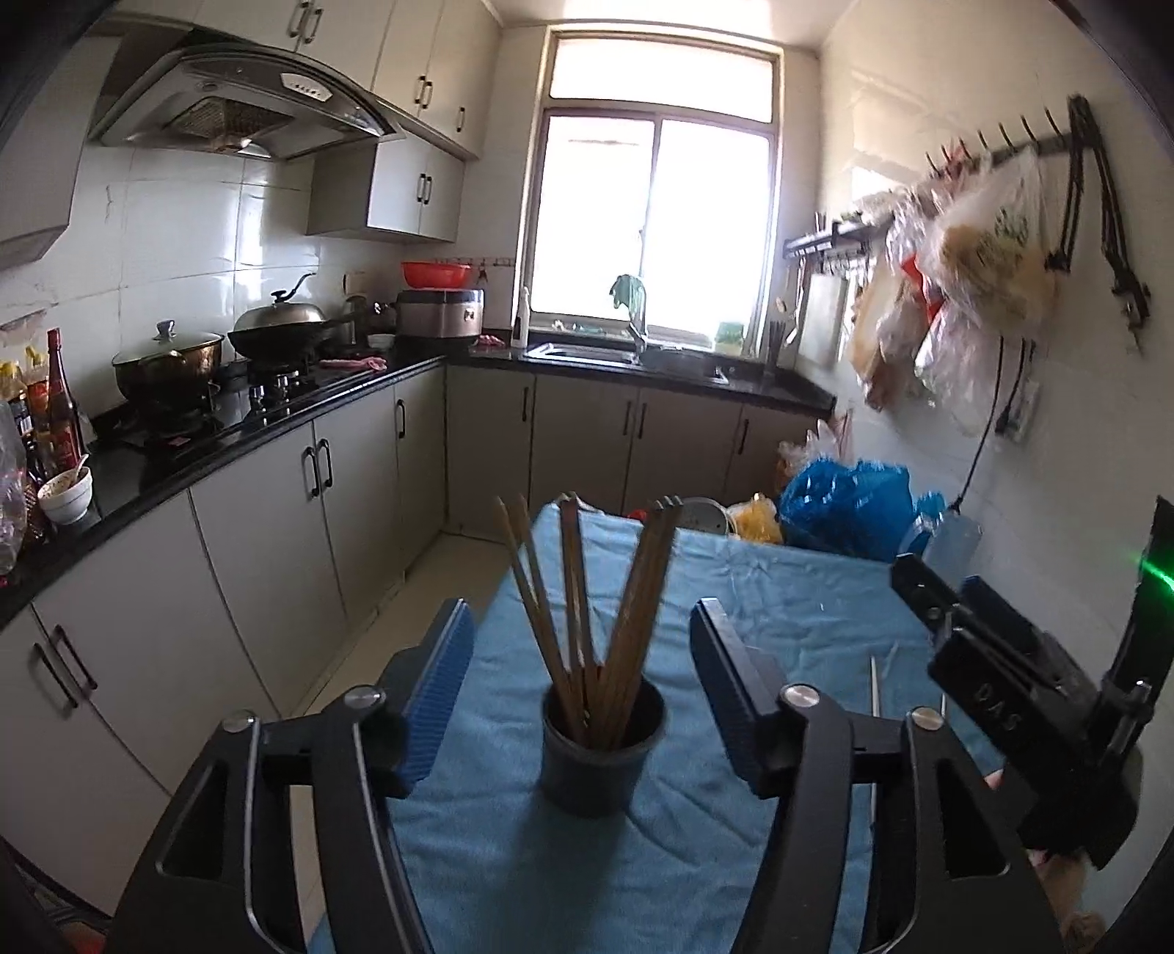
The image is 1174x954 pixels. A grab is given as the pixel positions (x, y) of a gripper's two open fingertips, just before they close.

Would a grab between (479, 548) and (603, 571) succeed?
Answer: Yes

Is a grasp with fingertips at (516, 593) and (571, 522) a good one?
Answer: No

